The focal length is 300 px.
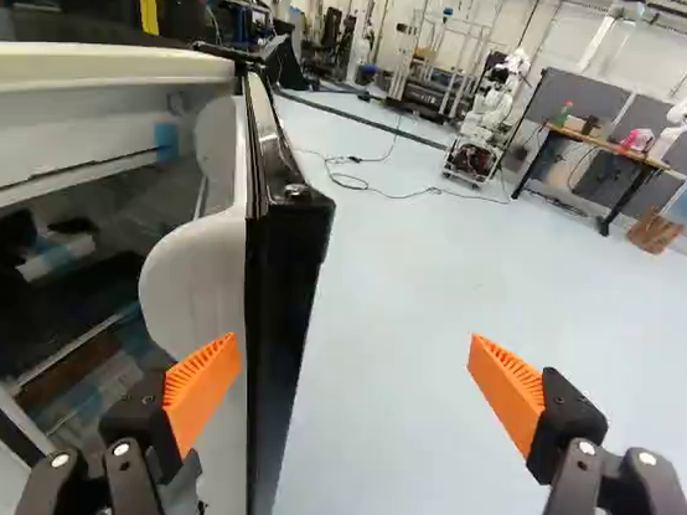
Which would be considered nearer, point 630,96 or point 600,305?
point 600,305

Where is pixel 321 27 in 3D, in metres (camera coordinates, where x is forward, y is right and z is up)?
(7.081, -0.485, 5.255)

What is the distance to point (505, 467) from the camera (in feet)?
2.683

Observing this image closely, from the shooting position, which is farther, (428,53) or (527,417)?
(428,53)

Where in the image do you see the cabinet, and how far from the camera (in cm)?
(73, 150), 38.2 cm

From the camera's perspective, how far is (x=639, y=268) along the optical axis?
7.557 ft

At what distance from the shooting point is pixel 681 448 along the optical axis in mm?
987

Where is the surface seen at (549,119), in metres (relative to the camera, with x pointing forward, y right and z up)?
(3.027, 2.141, 1.423)

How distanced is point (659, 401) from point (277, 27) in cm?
631.4

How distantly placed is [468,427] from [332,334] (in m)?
0.542

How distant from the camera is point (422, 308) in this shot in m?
1.327

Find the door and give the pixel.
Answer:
(285, 287)

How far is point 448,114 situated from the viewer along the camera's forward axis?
540.9 centimetres

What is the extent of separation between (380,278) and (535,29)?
7877 mm

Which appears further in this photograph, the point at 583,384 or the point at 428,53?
the point at 428,53

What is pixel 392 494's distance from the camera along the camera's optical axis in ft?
2.313

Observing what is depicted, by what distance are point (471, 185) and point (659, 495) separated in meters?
3.362

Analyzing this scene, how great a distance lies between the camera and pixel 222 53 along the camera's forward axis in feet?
1.492

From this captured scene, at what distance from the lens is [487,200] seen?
2838mm
